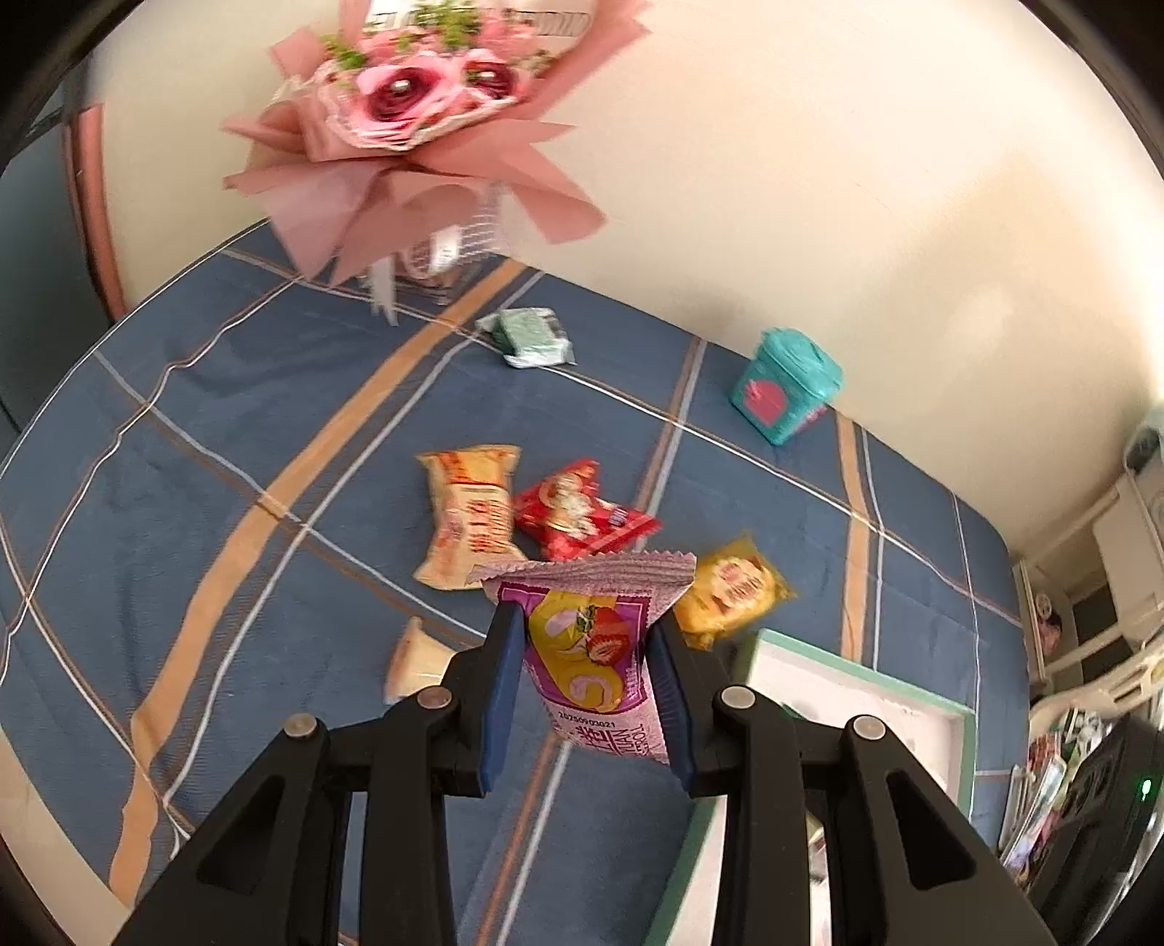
The longer of the teal box at [786, 385] and the small green packet at [530, 335] in real life is the teal box.
In the frame, the small pale snack relative to the teal box at [786, 385] is on the left.
Since the small pale snack won't move, the yellow packet at [731, 590] must go to the left in the image to meet it.
Toward the small pale snack, the red packet at [574, 509] must move in the image in this vertical direction: down.
the depth move for the small pale snack to reach the purple snack packet at [594, 647], relative to the camera, is closer
If the robot picked up the orange packet at [469, 517], it would carry it to the yellow packet at [731, 590] by moving it to the right in the frame.
If the red packet at [574, 509] were picked up and set down at the teal box at [786, 385], it would have traveled across the image to the right.
